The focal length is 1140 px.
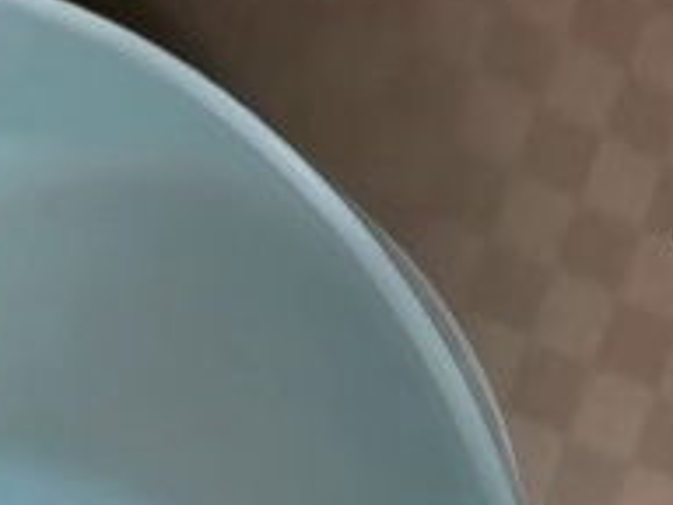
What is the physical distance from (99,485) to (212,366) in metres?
0.022

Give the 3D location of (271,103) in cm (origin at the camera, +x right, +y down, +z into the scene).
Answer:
(-0.9, -2.3, 18.1)

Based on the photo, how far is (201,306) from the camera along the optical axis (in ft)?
0.421

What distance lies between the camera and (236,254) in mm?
125

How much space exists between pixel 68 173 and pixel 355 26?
0.070 meters

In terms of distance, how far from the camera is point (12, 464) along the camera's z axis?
0.140 meters

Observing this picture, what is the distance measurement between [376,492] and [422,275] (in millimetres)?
65

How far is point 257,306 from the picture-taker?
12.5 cm

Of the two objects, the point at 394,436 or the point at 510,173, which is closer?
the point at 394,436

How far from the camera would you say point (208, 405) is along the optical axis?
0.132 metres

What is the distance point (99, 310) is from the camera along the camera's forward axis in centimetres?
13.3

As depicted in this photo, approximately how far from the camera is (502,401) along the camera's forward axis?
0.601 ft

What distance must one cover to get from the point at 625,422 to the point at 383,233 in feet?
0.170

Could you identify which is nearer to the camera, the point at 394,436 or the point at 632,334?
the point at 394,436

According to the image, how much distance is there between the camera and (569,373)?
0.186 metres

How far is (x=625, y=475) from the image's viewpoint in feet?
0.610

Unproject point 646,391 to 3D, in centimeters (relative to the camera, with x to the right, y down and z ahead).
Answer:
(5.3, 2.3, 18.8)

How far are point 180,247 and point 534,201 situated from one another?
0.256ft

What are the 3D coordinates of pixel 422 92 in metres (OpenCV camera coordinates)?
(0.014, -0.026, 0.185)

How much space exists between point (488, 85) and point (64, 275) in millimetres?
83
